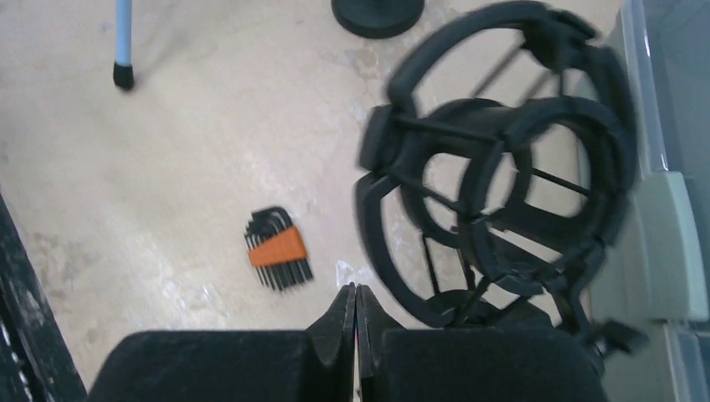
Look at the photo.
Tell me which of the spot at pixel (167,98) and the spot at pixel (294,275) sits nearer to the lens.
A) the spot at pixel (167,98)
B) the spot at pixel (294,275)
B
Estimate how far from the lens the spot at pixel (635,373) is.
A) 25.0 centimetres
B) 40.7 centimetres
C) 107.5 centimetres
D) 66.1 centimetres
A
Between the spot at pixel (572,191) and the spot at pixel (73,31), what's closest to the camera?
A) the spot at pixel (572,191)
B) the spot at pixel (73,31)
A
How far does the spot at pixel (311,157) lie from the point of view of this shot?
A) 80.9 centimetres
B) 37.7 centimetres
B
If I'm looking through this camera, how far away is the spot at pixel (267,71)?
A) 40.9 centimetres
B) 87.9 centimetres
A
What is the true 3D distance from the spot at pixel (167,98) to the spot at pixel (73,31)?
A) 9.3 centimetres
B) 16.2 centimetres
B
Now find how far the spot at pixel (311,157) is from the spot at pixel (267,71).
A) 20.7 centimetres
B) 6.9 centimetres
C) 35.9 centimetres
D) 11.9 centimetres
D
